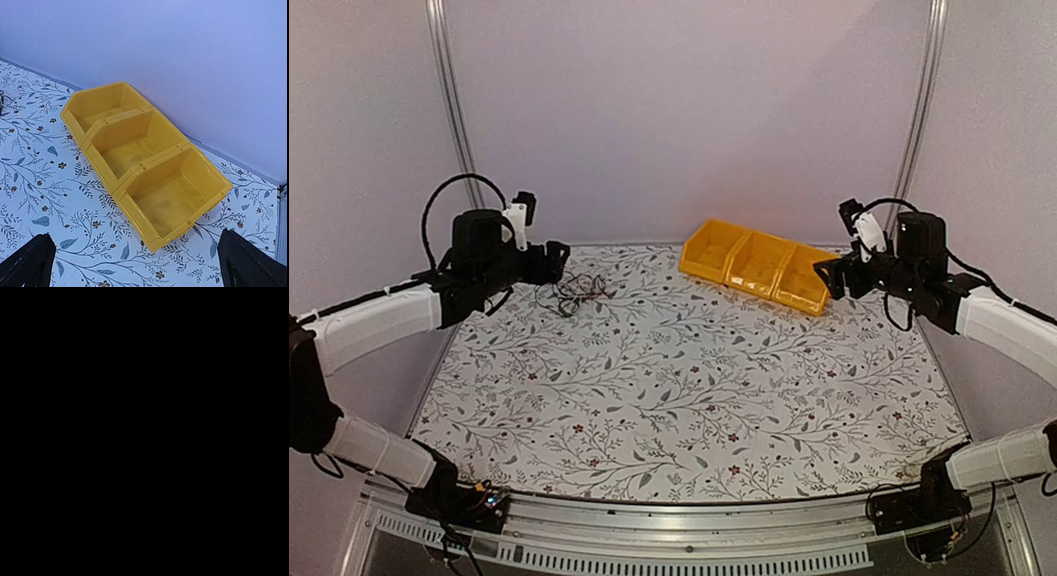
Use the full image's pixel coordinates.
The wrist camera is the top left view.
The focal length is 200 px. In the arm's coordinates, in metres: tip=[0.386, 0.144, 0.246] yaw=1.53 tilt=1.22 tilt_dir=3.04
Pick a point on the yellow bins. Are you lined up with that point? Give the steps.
Yellow bins: pixel (123, 117)
Spot straight below the gripper: (110, 282)
Error right in the picture ≈ 0.005 m
Error up in the picture ≈ 0.287 m
Picture right, in the arm's axes = (cos(yaw), sin(yaw)) = (cos(1.53), sin(1.53)) = (0.041, 0.999)
Picture up, in the arm's axes = (-sin(yaw), cos(yaw)) = (-0.999, 0.041)
Move = error right × picture right + error up × picture up = 0.005 × (0.041, 0.999) + 0.287 × (-0.999, 0.041) = (-0.287, 0.017) m
Target = tip + move = (0.386, 0.144) + (-0.287, 0.017) = (0.099, 0.161) m
Distance to move = √((-0.287)² + 0.017²) = 0.288 m
Lined up (within 0.02 m)? 0.288 ≥ 0.02, so no
